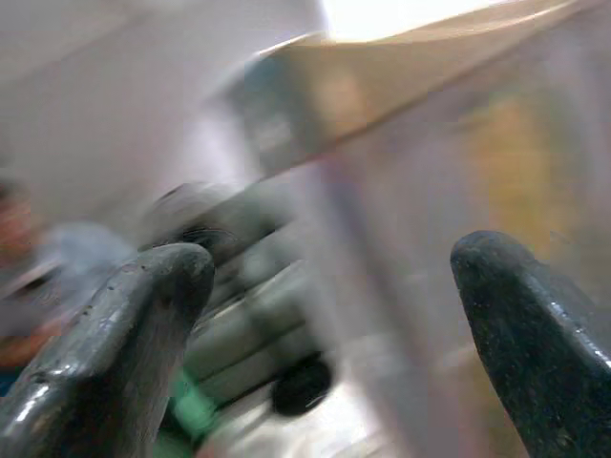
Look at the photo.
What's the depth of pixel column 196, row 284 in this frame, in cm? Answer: Somewhere near 9.2 centimeters.
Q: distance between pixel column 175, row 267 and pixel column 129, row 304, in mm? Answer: Approximately 17 millimeters.
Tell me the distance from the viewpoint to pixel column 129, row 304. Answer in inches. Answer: 2.6 inches, roughly.
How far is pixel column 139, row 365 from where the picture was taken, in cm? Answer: It's 6.5 centimeters away.
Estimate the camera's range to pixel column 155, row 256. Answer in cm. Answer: 8.0 centimeters from the camera.
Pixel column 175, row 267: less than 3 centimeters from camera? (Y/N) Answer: N
